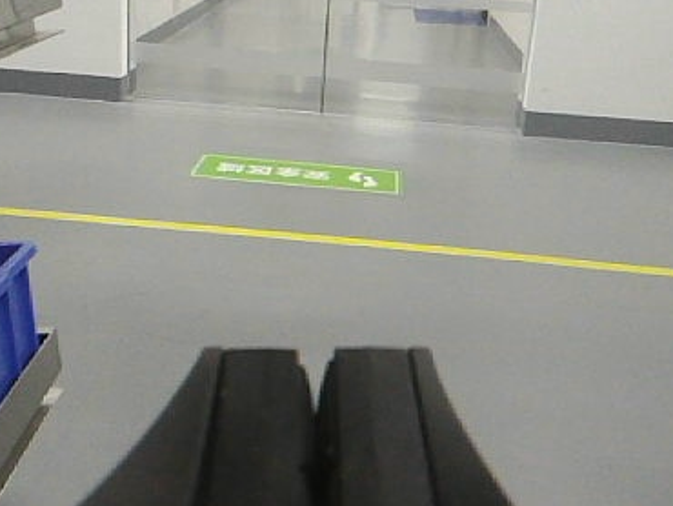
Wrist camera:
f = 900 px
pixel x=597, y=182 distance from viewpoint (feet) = 11.7
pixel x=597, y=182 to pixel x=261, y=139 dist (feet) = 4.5
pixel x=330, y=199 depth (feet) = 10.4
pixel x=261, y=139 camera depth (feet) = 12.4
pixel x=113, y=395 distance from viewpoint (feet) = 6.3
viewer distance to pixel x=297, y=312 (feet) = 7.7
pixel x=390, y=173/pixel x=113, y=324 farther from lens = pixel x=390, y=173
